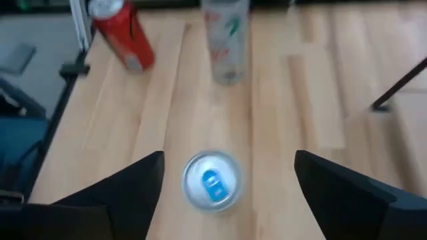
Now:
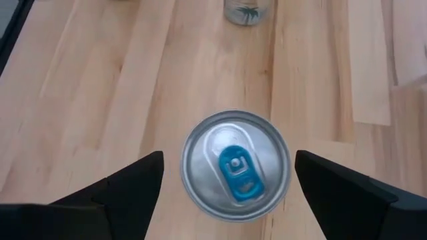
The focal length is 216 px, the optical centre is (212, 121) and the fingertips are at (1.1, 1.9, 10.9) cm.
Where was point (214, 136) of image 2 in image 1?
[200, 165]
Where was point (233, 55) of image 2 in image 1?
[221, 106]
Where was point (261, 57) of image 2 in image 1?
[242, 106]
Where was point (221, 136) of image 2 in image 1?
[204, 164]
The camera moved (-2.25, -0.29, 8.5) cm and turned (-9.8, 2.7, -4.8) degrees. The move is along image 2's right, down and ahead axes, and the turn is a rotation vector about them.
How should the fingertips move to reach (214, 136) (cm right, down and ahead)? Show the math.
Match in image 1: (200, 165)
Lens distortion: small
Corrected for the turn = (200, 165) rotated by (9.8, -2.7, 4.8) degrees = (188, 126)
Shift in x = 188 - 214 = -26 px
Pixels from centre = 188 - 212 = -24 px
Depth = (focal length * move right - pixels from centre * move ahead) / shift = (216 * (-2.25) - (-24) * 8.5) / (-26) = (-486 - (-204)) / (-26) = -282 / (-26) = 10.8 cm
Right of the camera = (x - centre x) * depth / focal length = (214 - 212) * 10.8 / 216 = 0.1 cm
Down from the camera = (y - centre y) * depth / focal length = (136 - 121) * 10.8 / 216 = 0.8 cm
From the fingertips = (right, down, depth) - fingertips = (0.1, 0.8, 10.8) - (1.1, 1.9, 10.9) = (-1.0, -1.1, -0.1) cm
Between the fingers? maybe
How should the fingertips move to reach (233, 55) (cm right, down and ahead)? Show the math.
Match in image 1: (221, 106)
Lens distortion: small
Corrected for the turn = (221, 106) rotated by (9.8, -2.7, 4.8) degrees = (214, 69)
Shift in x = 214 - 233 = -19 px
Pixels from centre = 214 - 212 = 2 px
Depth = (focal length * move right - pixels from centre * move ahead) / shift = (216 * (-2.25) - 2 * 8.5) / (-19) = (-486 - 17) / (-19) = -503 / (-19) = 26.5 cm
Right of the camera ≈ 2.7 cm
Down from the camera ≈ -8.2 cm
From the fingertips = (right, down, depth) - fingertips = (2.7, -8.2, 26.5) - (1.1, 1.9, 10.9) = (1.6, -10.1, 15.6) cm
Between the fingers? no
